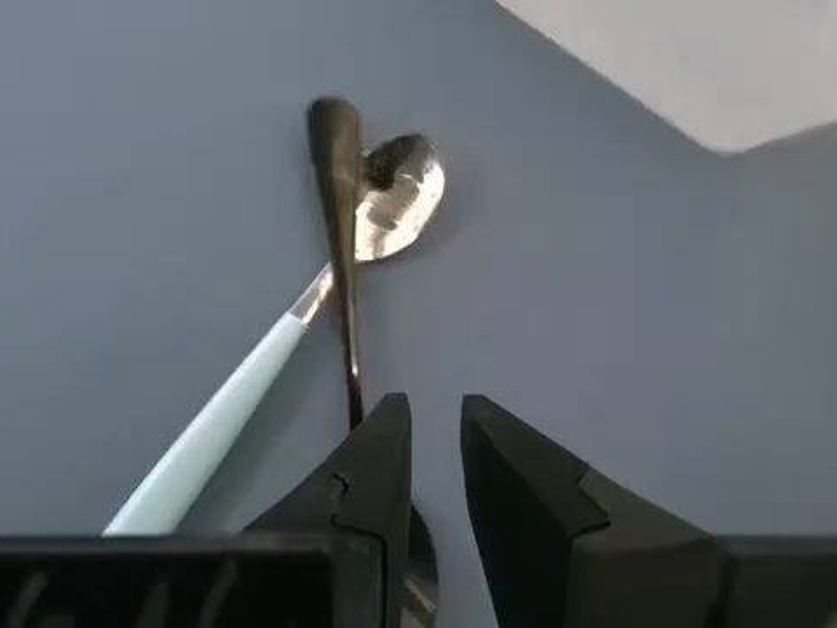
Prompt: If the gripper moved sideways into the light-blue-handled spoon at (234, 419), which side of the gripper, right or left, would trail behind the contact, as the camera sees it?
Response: Right

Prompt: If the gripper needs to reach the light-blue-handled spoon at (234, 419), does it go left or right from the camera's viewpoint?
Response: Left

